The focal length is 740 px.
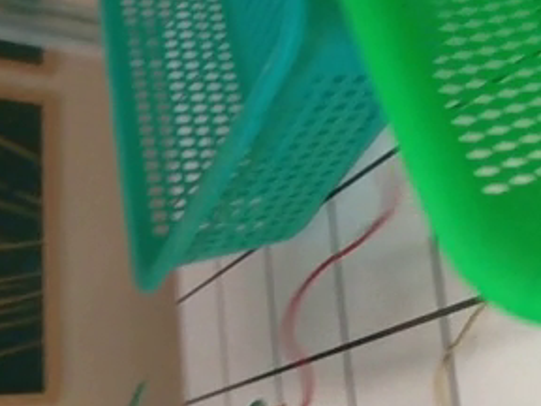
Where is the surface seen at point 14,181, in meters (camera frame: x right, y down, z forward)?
(-0.257, -0.019, 0.815)

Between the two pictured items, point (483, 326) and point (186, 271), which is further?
point (186, 271)

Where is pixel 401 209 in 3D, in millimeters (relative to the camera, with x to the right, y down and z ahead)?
(73, 4, 415)

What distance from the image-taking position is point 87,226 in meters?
0.829

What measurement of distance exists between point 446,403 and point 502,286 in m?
0.182

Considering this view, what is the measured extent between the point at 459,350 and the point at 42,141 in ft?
1.971

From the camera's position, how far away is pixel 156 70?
0.600 meters

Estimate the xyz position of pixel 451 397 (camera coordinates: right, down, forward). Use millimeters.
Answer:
(91, 98, 360)

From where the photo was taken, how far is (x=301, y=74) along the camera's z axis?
1.138 ft

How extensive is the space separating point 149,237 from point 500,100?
308 millimetres

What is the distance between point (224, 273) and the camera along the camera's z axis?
0.649 m

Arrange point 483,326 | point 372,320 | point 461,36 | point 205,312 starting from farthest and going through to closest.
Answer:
point 205,312 > point 372,320 > point 483,326 > point 461,36

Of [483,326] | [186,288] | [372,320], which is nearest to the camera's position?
[483,326]

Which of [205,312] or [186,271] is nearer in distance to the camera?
[205,312]

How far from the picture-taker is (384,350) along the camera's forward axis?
1.373 ft

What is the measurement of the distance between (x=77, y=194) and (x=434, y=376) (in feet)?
1.812

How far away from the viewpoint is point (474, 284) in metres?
0.212

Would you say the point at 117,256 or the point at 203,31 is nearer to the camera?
the point at 203,31

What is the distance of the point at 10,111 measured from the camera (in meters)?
0.839

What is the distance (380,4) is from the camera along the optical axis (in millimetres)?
275

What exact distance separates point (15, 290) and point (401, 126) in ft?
2.016

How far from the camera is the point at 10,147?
32.50 inches

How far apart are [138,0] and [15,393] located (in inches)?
15.19
